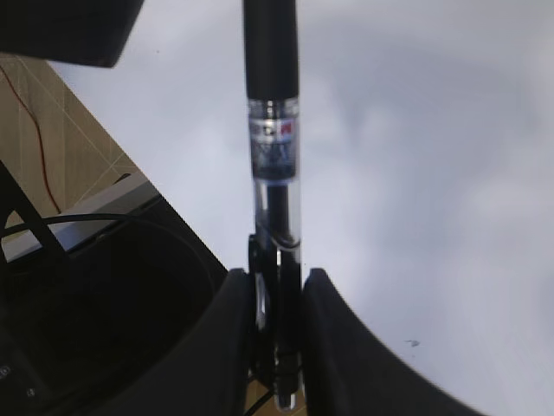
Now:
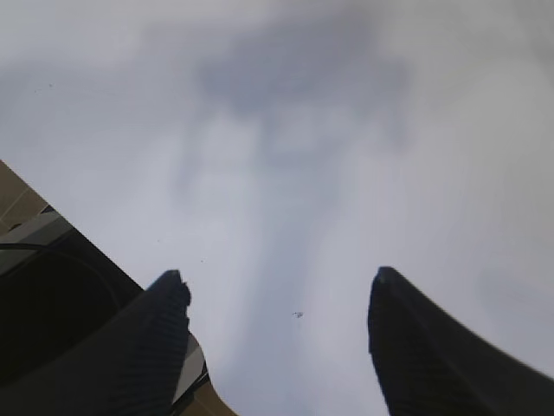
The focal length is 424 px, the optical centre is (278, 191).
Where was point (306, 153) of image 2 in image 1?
[444, 150]
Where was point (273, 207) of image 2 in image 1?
[393, 212]
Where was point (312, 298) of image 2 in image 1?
[429, 327]
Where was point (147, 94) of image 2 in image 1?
hidden
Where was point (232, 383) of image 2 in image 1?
hidden
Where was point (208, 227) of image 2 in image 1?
[311, 226]
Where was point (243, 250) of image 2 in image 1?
[350, 257]
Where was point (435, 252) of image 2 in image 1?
out of view
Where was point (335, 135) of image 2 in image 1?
[486, 130]
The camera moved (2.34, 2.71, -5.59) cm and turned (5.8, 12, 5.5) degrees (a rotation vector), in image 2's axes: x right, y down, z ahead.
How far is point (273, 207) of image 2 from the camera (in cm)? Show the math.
Same point in image 1: (393, 212)
Lens distortion: small
Without the rotation = (393, 212) rotated by (-5.8, -12, -5.5) degrees = (306, 247)
Parallax in y = 247 - 207 = 40 px
Pixels from centre = 247 - 191 = 56 px
Depth = (focal length * move down - pixels from centre * move ahead) / parallax = (424 * 2.71 - 56 * (-5.59)) / 40 = (1149.04 - (-313.04)) / 40 = 1462.08 / 40 = 36.6 cm
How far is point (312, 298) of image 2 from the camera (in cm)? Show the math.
Same point in image 1: (429, 327)
Lens distortion: small
Without the rotation = (429, 327) rotated by (-5.8, -12, -5.5) degrees = (352, 356)
Parallax in y = 356 - 298 = 58 px
Pixels from centre = 356 - 191 = 165 px
Depth = (focal length * move down - pixels from centre * move ahead) / parallax = (424 * 2.71 - 165 * (-5.59)) / 58 = (1149.04 - (-922.35)) / 58 = 2071.39 / 58 = 35.7 cm
